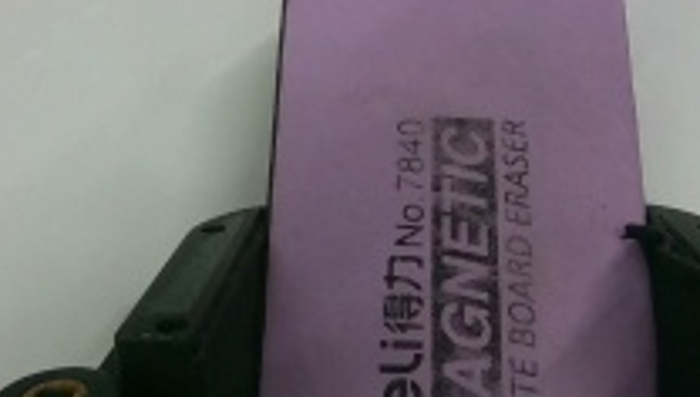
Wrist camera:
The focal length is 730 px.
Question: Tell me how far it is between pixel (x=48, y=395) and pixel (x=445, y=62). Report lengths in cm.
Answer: approx. 6.1 centimetres

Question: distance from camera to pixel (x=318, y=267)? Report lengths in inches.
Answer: approx. 3.3 inches

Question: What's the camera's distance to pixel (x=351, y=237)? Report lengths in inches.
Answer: approx. 3.4 inches

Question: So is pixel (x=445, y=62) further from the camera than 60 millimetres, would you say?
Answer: yes

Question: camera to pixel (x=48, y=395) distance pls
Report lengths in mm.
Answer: approx. 67 millimetres

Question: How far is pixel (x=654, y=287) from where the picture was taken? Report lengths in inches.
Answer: approx. 3.3 inches

